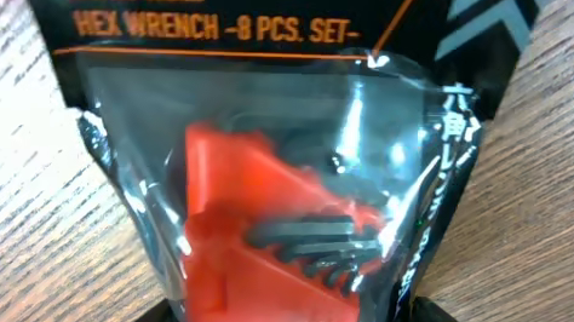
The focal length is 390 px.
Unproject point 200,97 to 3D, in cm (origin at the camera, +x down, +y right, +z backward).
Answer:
(-1.0, -1.4, -6.6)

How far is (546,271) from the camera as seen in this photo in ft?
0.293

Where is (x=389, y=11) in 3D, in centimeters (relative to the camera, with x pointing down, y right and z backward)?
(-2.4, 1.6, -6.2)

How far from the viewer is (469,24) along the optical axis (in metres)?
0.066

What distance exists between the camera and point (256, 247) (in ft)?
0.227

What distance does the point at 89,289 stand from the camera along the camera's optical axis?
0.336 feet

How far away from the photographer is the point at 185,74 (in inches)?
2.56

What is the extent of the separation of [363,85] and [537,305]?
0.075 meters

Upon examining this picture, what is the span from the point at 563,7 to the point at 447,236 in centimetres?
5.0

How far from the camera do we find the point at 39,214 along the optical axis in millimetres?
94

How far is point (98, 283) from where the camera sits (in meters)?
0.101

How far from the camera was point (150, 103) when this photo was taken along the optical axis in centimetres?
6.7

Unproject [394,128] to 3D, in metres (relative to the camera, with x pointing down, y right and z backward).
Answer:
(-0.005, 0.018, -0.066)

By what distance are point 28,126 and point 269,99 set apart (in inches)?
2.19

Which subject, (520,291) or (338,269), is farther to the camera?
(520,291)

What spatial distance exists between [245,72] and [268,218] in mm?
25

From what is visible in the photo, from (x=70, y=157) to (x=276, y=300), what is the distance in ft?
0.179

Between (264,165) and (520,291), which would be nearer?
(264,165)

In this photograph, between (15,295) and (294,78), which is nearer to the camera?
(294,78)

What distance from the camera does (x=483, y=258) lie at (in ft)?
0.293
